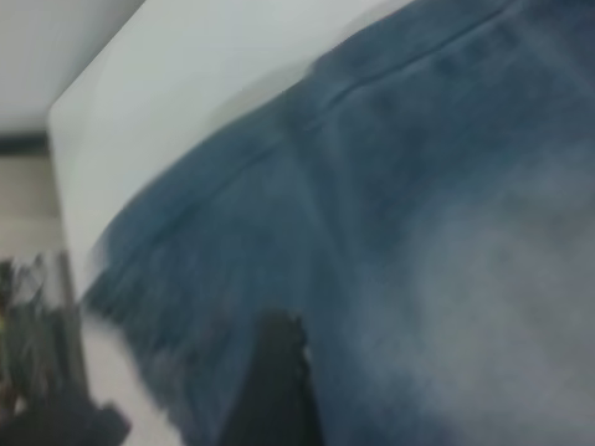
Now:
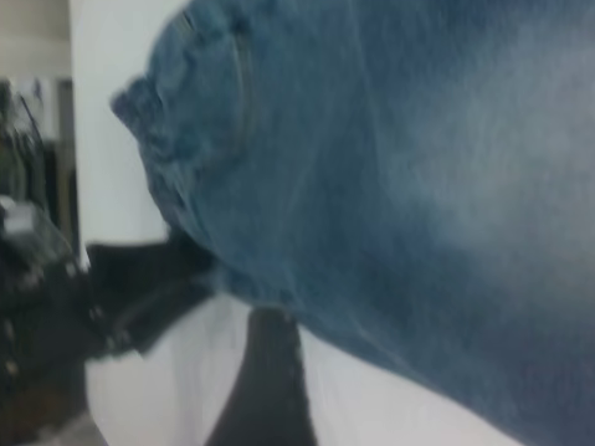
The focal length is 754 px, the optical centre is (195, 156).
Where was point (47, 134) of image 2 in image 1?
[53, 298]
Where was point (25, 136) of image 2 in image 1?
[32, 305]
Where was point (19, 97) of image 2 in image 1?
[22, 270]
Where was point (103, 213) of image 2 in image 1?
[108, 386]
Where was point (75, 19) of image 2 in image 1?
[63, 197]
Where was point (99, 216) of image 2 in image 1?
[105, 390]
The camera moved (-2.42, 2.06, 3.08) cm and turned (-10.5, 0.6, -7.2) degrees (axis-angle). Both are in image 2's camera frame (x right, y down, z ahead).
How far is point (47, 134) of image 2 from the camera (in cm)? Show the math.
Match in image 1: (53, 298)
Lens distortion: small
With the camera's turn undone = (53, 298) rotated by (10.5, -0.6, 7.2) degrees = (39, 140)
Disparity in x = 39 - 47 = -8 px, too small to triangulate
Depth ≈ 179.4 cm
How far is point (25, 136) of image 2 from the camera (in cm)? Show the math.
Match in image 1: (32, 305)
Lens distortion: small
With the camera's turn undone = (32, 305) rotated by (10.5, -0.6, 7.2) degrees = (18, 144)
Disparity in y = 144 - 136 = 8 px, too small to triangulate
Depth ≈ 206.0 cm
